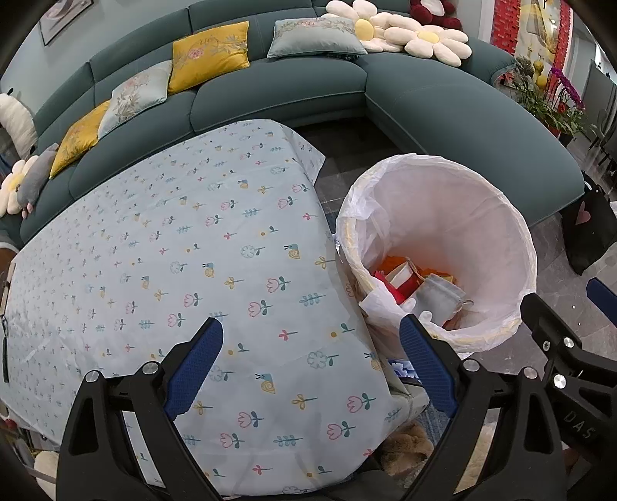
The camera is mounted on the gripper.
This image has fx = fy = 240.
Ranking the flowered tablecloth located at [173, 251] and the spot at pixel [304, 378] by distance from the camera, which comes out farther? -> The flowered tablecloth located at [173, 251] is farther.
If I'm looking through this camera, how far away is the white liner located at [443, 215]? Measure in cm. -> Looks like 33.7 cm.
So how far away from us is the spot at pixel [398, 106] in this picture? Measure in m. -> 0.607 m from the camera.
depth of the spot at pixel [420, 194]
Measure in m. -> It's roughly 0.322 m from the lens.
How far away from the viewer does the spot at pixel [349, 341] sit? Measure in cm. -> Somewhere near 19.4 cm.
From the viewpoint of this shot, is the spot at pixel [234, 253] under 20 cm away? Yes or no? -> No
